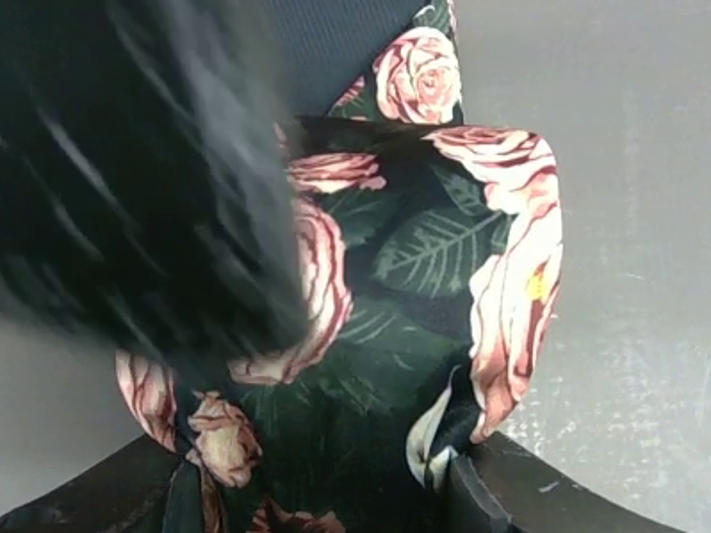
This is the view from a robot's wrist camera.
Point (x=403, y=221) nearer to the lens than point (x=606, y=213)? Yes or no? yes
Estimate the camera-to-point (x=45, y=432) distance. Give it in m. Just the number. 0.150
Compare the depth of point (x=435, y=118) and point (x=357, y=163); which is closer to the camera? point (x=357, y=163)
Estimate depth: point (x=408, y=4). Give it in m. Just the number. 0.152
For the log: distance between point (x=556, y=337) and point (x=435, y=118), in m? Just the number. 0.054
